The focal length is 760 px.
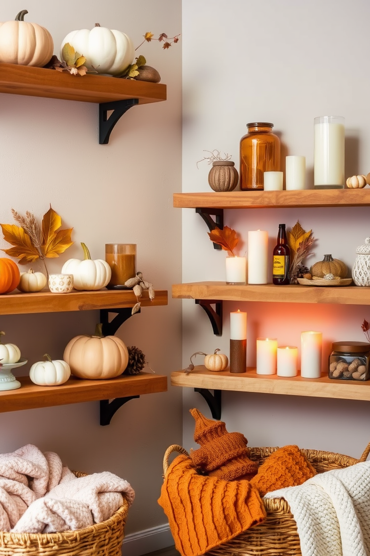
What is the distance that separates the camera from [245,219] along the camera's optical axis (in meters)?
2.89

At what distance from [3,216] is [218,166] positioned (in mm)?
790

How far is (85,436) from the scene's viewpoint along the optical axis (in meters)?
2.69

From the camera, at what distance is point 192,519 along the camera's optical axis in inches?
87.3

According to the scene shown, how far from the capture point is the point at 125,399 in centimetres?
268

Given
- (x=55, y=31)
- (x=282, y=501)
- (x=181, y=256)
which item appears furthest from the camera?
(x=181, y=256)

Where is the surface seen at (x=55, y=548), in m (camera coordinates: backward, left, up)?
(-2.02, 0.35, -0.73)

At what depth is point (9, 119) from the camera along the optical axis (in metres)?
2.44

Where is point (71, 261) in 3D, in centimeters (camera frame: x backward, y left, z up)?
(-246, 37, 5)

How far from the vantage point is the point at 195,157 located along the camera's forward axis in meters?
3.00

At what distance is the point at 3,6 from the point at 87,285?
0.92m

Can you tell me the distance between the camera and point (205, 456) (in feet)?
8.09

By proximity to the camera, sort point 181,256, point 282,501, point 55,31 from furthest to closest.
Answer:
point 181,256 → point 55,31 → point 282,501

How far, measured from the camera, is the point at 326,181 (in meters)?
2.53

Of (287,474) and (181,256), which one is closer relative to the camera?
(287,474)

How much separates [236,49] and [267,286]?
3.11 feet

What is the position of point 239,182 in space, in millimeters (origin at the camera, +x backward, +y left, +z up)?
(-2829, -202, 356)

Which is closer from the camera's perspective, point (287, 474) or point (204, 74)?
point (287, 474)

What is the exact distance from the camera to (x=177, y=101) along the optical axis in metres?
3.01

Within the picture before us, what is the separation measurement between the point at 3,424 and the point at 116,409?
0.43 metres

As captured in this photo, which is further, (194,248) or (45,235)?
(194,248)

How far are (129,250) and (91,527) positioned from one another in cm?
93

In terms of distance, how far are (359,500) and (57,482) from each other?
3.00ft
